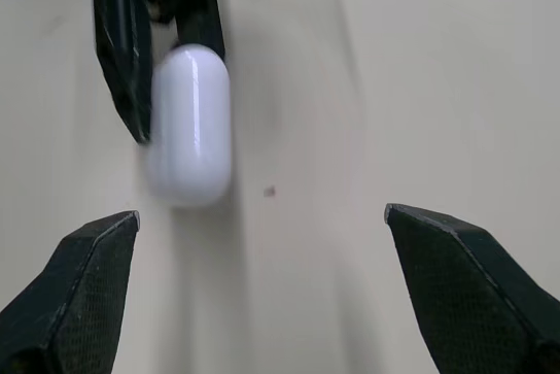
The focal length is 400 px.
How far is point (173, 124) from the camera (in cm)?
13.4
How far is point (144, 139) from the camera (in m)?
0.14
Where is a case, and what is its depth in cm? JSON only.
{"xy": [194, 128], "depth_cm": 13.2}
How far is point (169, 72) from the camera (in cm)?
14.0
